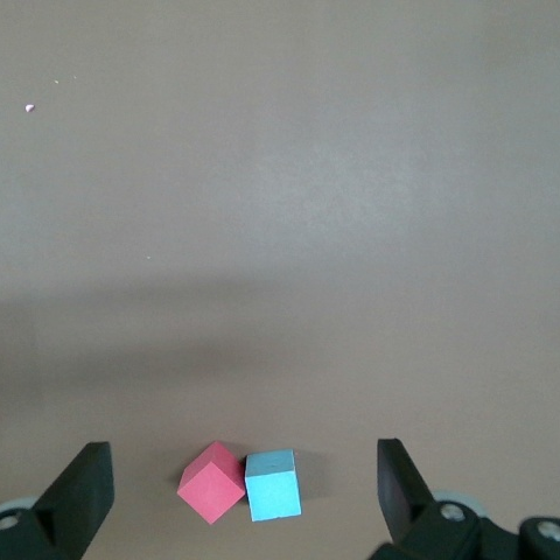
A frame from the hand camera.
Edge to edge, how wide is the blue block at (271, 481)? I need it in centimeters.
Approx. 6.1 centimetres.
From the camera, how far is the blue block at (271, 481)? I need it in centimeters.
Approx. 55.0 centimetres.
